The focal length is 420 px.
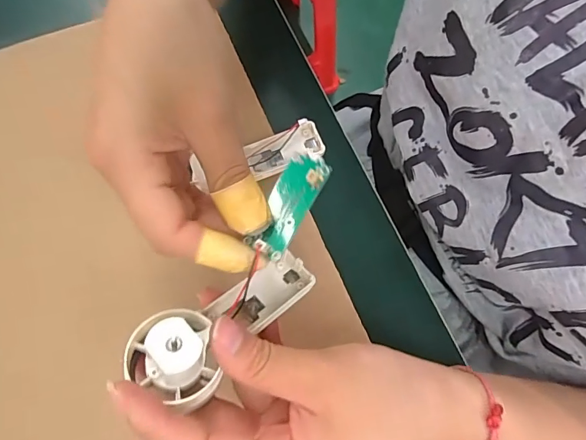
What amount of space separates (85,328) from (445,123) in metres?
0.245

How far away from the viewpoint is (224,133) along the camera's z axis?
16.6cm

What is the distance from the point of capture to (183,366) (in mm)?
158

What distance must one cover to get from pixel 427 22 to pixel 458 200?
101mm

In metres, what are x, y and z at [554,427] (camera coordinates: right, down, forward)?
(0.120, 0.095, 0.194)

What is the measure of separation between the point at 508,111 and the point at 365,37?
3.775ft

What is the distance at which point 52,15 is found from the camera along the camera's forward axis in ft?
1.044

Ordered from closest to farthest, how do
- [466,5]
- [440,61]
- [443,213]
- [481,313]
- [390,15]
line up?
[466,5]
[440,61]
[443,213]
[481,313]
[390,15]

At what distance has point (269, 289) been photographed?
0.698 feet

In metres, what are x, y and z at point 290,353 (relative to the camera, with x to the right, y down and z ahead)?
(-0.001, 0.054, 0.171)

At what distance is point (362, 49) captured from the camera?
1238 millimetres

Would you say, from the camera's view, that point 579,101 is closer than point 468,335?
Yes

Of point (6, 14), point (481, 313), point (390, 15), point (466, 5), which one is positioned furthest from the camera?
point (390, 15)

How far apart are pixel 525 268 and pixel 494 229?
25 millimetres

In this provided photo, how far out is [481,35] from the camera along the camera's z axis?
19.5 centimetres

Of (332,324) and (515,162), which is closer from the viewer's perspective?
(515,162)

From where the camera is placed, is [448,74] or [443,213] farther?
[443,213]

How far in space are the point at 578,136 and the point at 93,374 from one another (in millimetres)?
277

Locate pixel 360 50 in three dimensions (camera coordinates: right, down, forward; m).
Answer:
(0.198, -0.497, 1.237)

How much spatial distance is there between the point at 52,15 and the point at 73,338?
0.239 metres

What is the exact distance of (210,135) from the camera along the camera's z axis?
0.165 metres

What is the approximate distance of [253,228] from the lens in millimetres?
175

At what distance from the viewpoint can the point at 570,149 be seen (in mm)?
179
